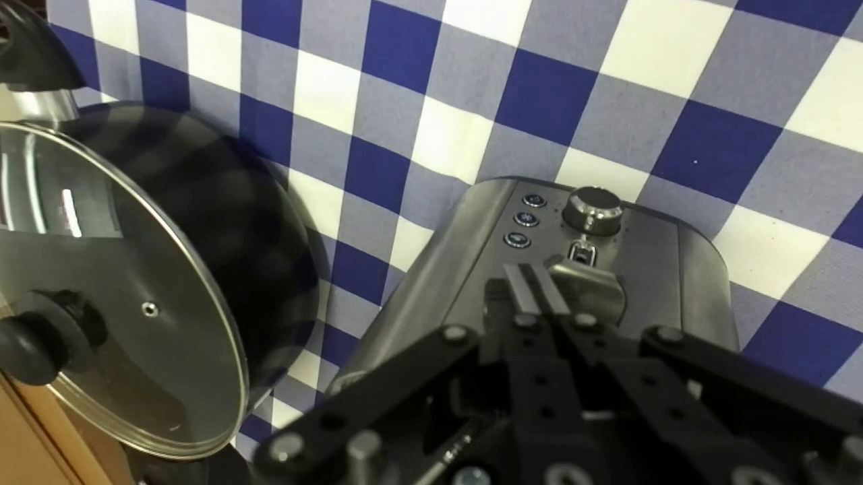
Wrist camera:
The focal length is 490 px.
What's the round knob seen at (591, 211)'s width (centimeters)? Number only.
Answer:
2.5
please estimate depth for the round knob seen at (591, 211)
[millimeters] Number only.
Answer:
223
